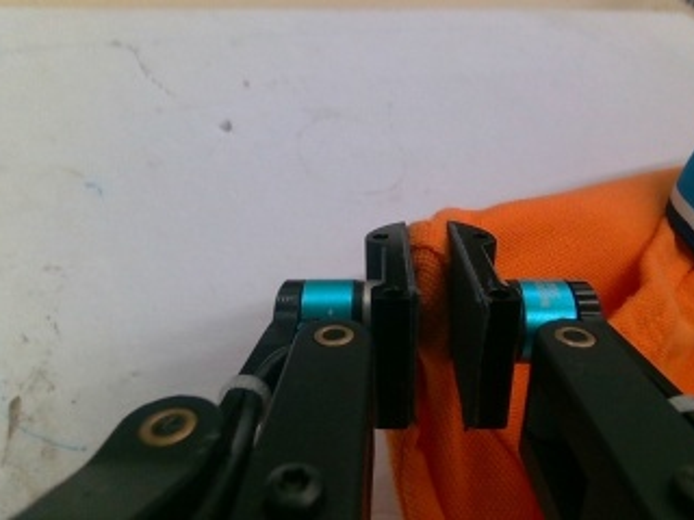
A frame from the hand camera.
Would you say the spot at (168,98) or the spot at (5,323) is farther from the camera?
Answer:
The more distant is the spot at (168,98).
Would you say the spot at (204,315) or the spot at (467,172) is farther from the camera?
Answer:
The more distant is the spot at (467,172).
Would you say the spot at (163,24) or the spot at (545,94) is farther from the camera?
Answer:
The more distant is the spot at (545,94).
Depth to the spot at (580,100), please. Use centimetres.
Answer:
It's roughly 29.1cm from the lens.
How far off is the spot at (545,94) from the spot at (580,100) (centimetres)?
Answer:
About 2.7cm, straight-line.
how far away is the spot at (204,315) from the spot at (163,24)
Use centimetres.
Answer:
It comes to 16.3cm.
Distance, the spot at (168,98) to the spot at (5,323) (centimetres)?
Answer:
They're about 11.2cm apart.
